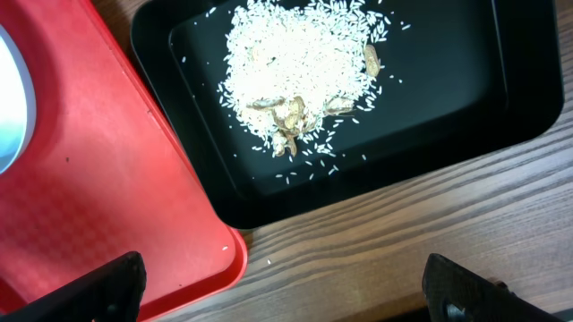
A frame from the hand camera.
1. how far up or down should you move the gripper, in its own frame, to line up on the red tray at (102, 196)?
8.2 centimeters down
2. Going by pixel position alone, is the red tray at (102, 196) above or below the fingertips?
Above
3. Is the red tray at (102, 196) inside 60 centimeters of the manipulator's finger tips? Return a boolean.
True
